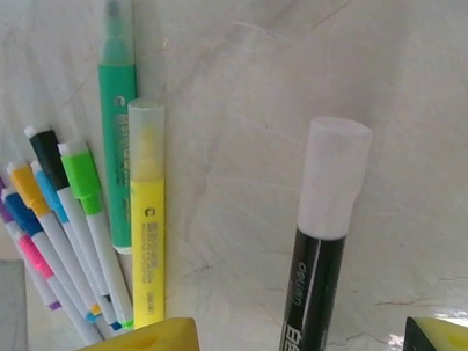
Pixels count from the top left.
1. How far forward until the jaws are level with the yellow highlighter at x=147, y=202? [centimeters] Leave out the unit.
11.3
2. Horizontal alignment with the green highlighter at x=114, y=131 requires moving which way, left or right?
left
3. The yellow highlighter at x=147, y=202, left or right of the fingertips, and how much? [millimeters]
70 to the left
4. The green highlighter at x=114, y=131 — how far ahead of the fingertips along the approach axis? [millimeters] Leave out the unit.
124
